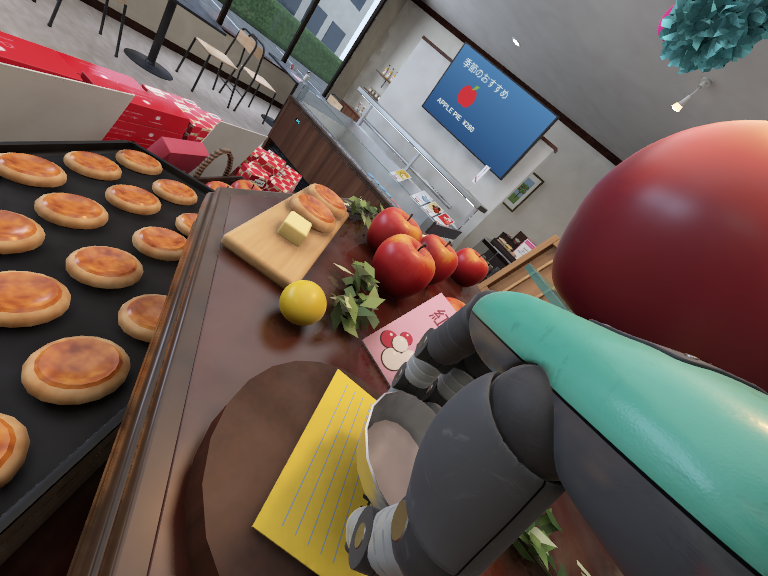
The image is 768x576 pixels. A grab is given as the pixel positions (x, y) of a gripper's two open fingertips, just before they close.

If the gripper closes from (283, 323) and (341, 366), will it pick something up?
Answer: No

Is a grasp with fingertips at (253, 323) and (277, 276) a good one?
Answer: No

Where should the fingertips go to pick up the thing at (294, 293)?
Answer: [[267, 291], [322, 334]]

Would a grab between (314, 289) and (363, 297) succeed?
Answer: No

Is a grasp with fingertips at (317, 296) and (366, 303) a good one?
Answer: No

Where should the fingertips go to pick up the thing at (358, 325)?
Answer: [[330, 300], [370, 342]]

